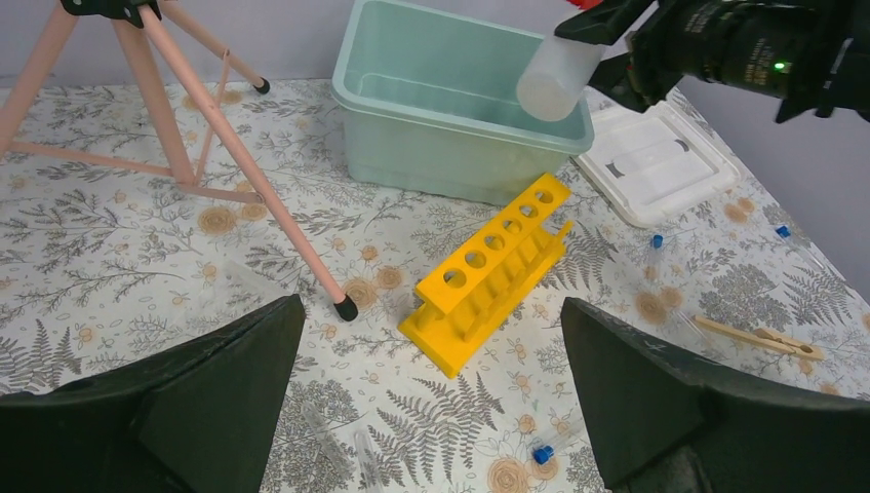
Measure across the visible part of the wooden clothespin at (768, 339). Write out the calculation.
Physical size ≈ 18.1 cm
Edge pixels: (693, 318), (823, 355)
Size in pixels = √((823 - 693)² + (355 - 318)²) = 135 px
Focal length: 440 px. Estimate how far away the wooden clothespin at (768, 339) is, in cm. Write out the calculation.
Depth = focal length × physical size / size in pixels = 440 × 18.1 / 135 = 59.0 cm
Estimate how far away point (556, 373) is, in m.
0.480
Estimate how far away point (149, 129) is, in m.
0.543
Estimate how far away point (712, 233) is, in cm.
65.9
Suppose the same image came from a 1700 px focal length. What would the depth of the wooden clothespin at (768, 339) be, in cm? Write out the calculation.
Depth = focal length × physical size / size in pixels = 1700 × 18.1 / 135 = 227.9 cm
